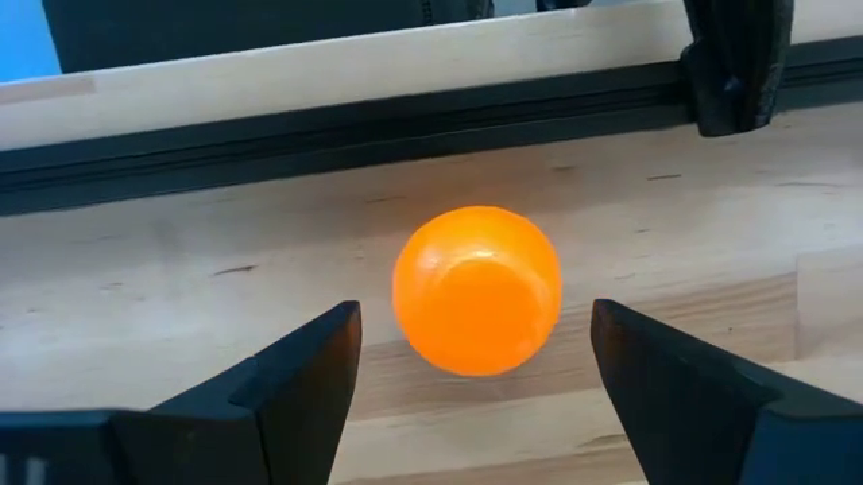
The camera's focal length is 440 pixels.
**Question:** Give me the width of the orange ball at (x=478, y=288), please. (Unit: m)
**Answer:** 0.048 m

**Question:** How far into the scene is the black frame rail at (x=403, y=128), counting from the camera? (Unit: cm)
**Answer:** 14.2 cm

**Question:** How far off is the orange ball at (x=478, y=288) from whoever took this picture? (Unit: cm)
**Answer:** 11.7 cm

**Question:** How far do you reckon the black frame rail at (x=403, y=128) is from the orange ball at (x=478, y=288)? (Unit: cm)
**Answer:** 6.0 cm

